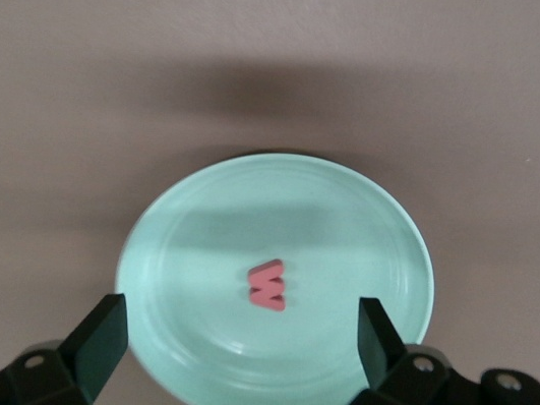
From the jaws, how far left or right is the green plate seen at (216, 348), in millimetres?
left by 28 mm

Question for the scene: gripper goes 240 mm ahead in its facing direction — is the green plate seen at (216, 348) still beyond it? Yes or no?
no

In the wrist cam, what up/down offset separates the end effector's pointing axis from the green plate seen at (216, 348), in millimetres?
down by 85 mm

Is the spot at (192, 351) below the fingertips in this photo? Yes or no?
yes

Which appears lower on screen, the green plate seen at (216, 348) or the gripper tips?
the green plate seen at (216, 348)

